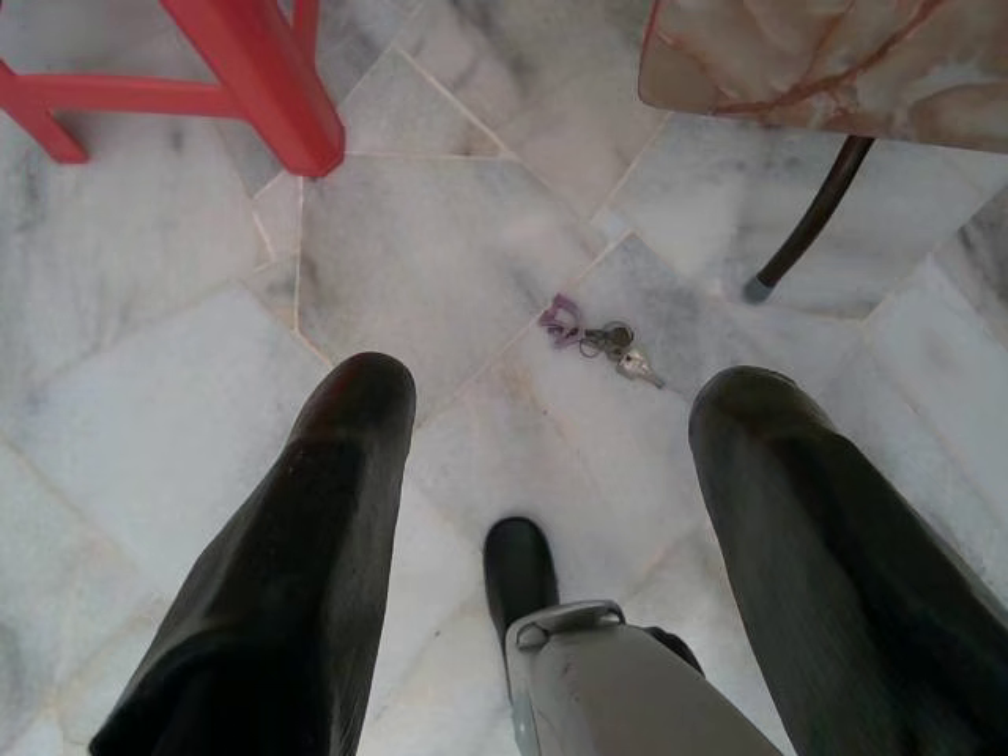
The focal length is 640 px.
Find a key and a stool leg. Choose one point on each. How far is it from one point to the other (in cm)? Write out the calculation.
Key: at (632, 366), depth ~ 69.2 cm
Stool leg: at (243, 38), depth ~ 53.4 cm
Difference in the image plane ~ 44.9 cm
Depth difference = 69.2 - 53.4 = 15.8 cm
Straight-line distance = sqrt(difference in the image plane**2 + depth difference**2) = sqrt(44.9**2 + 15.8**2) = 47.6 cm
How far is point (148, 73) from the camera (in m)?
0.75
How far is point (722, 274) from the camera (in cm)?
70.9
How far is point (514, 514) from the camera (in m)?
0.67
